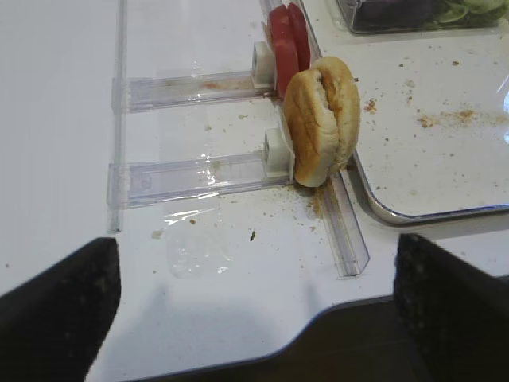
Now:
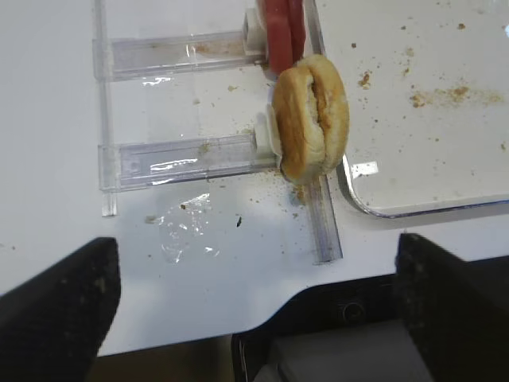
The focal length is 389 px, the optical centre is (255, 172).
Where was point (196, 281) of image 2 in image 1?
[205, 299]
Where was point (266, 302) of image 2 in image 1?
[286, 322]
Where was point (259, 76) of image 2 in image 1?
[268, 106]
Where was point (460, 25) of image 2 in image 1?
[454, 63]
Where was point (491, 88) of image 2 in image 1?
[495, 110]
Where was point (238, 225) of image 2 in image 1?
[251, 239]
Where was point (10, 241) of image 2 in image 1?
[5, 258]
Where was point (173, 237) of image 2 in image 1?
[181, 253]
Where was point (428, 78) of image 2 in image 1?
[432, 103]
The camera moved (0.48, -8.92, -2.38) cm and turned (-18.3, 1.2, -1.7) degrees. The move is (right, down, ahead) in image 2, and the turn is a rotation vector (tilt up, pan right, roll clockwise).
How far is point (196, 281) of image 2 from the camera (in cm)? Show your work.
Same point in image 1: (205, 299)
Lens distortion: small
With the camera's turn undone = (205, 299) rotated by (18.3, -1.2, 1.7) degrees = (198, 169)
Shift in y = 169 - 281 = -112 px
Pixels from centre = 169 - 172 = -3 px
Depth = (focal length × move down - pixels from centre × move ahead) / shift = (389 × (-8.92) - (-3) × (-2.38)) / (-112) = (-3469.88 - 7.14) / (-112) = -3477.02 / (-112) = 31.0 cm
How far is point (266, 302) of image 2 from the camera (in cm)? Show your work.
Same point in image 1: (286, 322)
Lens distortion: small
With the camera's turn undone = (286, 322) rotated by (18.3, -1.2, 1.7) degrees = (274, 192)
Shift in y = 192 - 302 = -110 px
Pixels from centre = 192 - 172 = 20 px
Depth = (focal length × move down - pixels from centre × move ahead) / shift = (389 × (-8.92) - 20 × (-2.38)) / (-110) = (-3469.88 - (-47.6)) / (-110) = -3422.28 / (-110) = 31.1 cm
